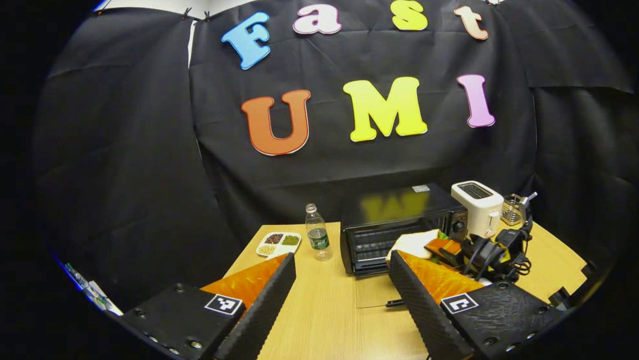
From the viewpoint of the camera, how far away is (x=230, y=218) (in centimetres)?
93.0

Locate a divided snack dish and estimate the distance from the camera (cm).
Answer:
(279, 244), 66.8 cm

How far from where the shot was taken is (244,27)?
0.669 meters

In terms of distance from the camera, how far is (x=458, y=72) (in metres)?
0.645

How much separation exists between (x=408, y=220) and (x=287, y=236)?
0.460 m

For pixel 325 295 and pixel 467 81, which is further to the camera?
pixel 467 81

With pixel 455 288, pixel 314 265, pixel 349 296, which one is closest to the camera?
pixel 455 288

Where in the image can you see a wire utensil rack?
(513, 209)

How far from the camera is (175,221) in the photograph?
669 millimetres

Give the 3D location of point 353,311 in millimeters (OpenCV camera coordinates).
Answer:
(66, 344, 380)

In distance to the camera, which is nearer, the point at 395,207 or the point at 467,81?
the point at 395,207

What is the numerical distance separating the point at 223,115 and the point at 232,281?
0.876 metres

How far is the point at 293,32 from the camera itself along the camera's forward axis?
67.9cm

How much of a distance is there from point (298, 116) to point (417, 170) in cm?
54.2

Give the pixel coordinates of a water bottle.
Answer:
(318,237)

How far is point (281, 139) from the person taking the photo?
32.34 inches

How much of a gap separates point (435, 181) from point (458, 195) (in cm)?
23.8

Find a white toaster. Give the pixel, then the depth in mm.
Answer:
[478, 208], 437 mm

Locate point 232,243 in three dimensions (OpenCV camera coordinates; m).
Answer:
(-0.438, 0.360, 0.926)

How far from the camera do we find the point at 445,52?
0.624 metres

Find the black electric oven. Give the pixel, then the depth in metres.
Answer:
[395,220], 0.427 metres

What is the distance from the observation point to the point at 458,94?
2.181 feet
